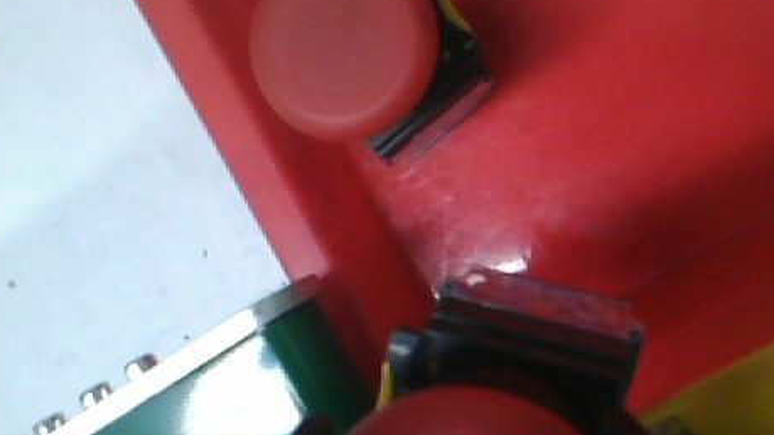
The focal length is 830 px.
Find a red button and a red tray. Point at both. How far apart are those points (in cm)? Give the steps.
Red button: pixel (346, 19), depth: about 16.8 cm
Red tray: pixel (742, 120), depth: about 22.5 cm
Difference across the image: about 10.0 cm
Depth difference = 22.5 - 16.8 = 5.7 cm
Straight-line distance = sqrt(difference across the image^2 + depth difference^2) = sqrt(10.0^2 + 5.7^2) = 11.5 cm
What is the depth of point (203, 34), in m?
0.222
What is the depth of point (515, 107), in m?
0.237
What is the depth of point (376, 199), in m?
0.242
